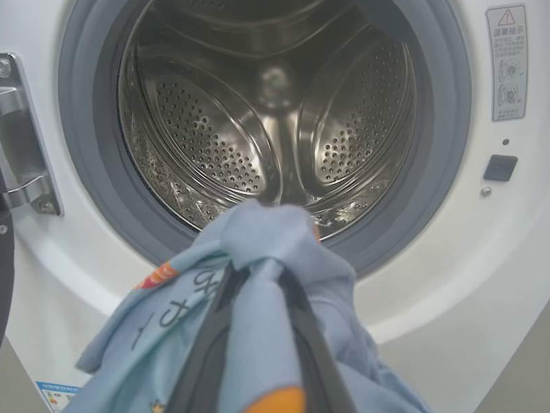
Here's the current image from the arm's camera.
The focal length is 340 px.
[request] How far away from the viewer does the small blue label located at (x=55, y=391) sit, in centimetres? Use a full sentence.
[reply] Seen from the camera, the small blue label located at (x=55, y=391) lies at a depth of 41.0cm.
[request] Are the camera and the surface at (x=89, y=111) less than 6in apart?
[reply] no
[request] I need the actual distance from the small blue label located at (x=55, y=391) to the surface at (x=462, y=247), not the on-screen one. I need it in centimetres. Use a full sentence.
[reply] Going straight from the small blue label located at (x=55, y=391) to the surface at (x=462, y=247) covers 50.0cm.
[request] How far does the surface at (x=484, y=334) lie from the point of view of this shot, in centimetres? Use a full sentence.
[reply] The distance between the lens and the surface at (x=484, y=334) is 33.9cm.
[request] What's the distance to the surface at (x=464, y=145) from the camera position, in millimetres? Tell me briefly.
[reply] The surface at (x=464, y=145) sits 260mm from the camera.
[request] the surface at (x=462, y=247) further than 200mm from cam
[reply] yes
